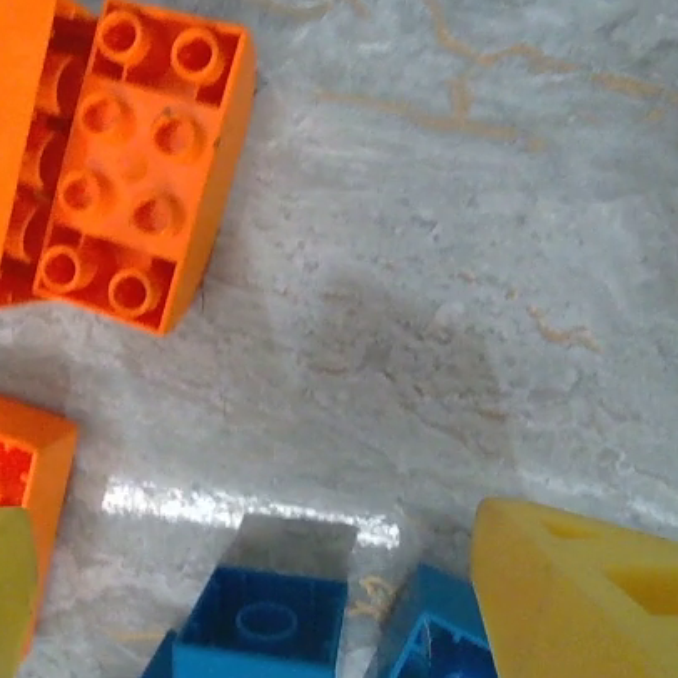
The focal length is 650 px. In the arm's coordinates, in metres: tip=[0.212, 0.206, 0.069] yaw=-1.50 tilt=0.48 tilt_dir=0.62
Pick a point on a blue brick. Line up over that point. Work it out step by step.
Blue brick: pixel (261, 635)
Going straight down, the gripper lands at: (317, 435)
Error right in the image ≈ -0.009 m
Error up in the image ≈ -0.035 m
Image right, in the arm's axes = (cos(yaw), sin(yaw)) = (cos(-1.50), sin(-1.50)) = (0.071, -0.997)
Image up, in the arm's axes = (-sin(yaw), cos(yaw)) = (0.997, 0.071)
Move = error right × image right + error up × image up = -0.009 × (0.071, -0.997) + (-0.035) × (0.997, 0.071) = (-0.036, 0.006) m
Goal = tip + move = (0.212, 0.206) + (-0.036, 0.006) = (0.176, 0.212) m
Length of the move = √((-0.036)² + 0.006²) = 0.036 m
Lined up before moving (within 0.02 m)? 0.036 ≥ 0.02, so no
